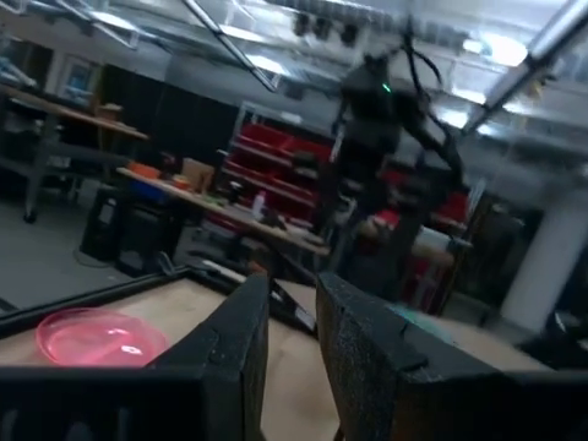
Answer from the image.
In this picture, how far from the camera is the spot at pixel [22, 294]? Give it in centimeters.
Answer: Roughly 218.9 centimeters from the viewpoint.
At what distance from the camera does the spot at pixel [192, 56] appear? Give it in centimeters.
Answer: The spot at pixel [192, 56] sits about 487.0 centimeters away.
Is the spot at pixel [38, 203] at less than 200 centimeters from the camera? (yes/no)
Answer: no
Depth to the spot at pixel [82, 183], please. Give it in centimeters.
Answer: 433.8 centimeters, roughly.
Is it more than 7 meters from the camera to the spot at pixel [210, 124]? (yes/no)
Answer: no
